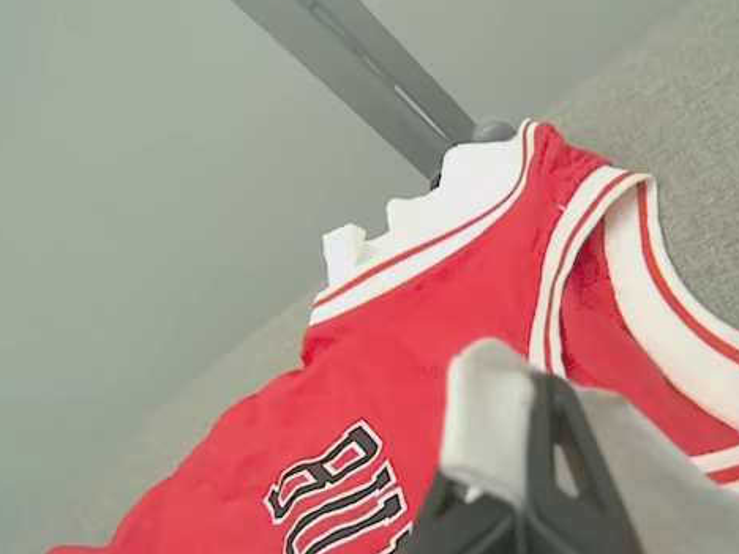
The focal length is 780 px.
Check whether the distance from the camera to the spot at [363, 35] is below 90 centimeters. yep
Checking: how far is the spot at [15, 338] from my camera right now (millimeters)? Its depth is about 876 millimeters.
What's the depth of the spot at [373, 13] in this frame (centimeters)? Its depth is about 64.6 centimeters.
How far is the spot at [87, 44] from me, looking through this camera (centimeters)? I'd say 67.1 centimeters.
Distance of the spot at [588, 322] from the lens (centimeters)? I'd estimate 24.8 centimeters.
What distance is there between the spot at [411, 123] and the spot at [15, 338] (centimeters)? Close to 48.9 centimeters.
